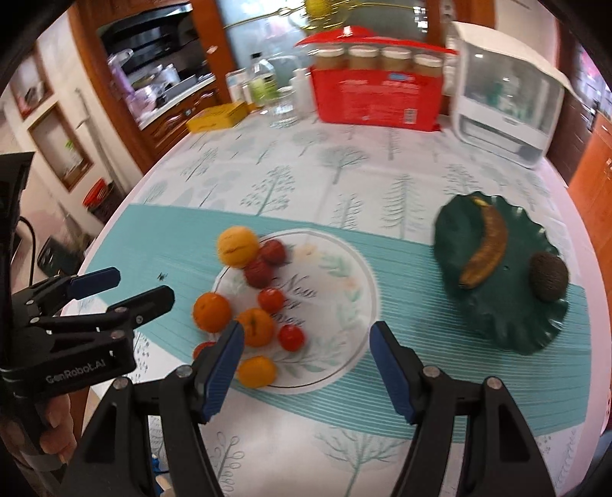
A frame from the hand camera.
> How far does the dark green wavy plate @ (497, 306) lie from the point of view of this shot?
20.2 cm
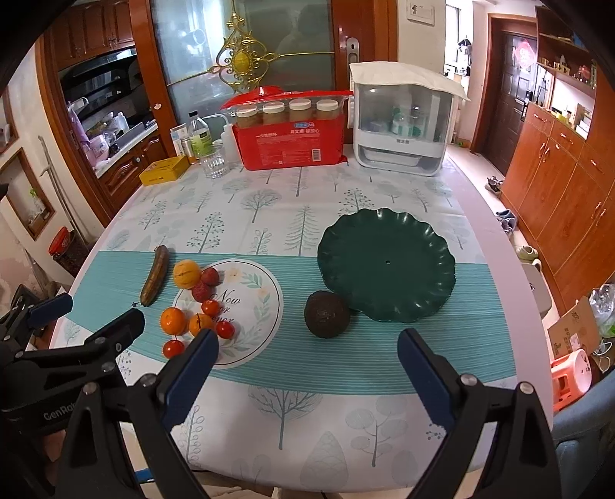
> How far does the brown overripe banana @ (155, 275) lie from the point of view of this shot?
37.5 cm
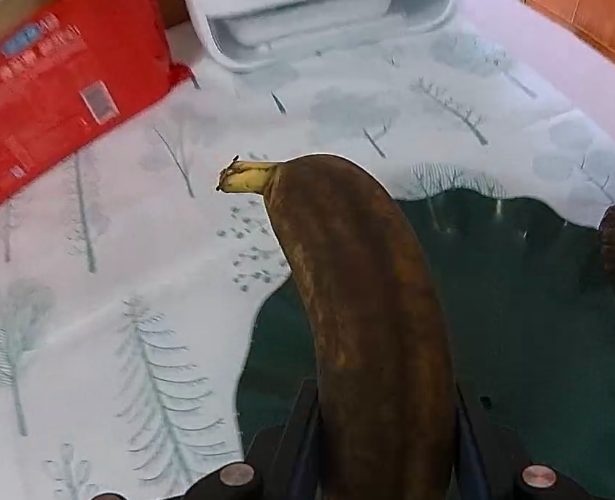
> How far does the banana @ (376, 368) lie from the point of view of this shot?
9.5 cm
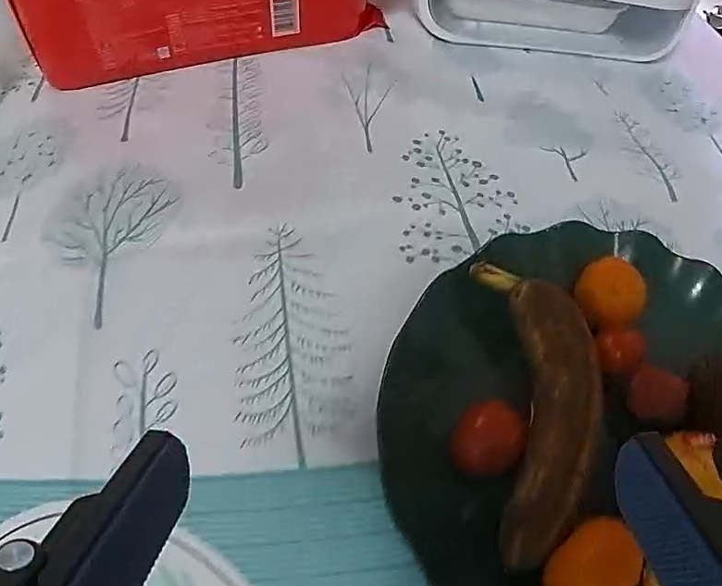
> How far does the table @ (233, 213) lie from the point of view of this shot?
34.4 cm
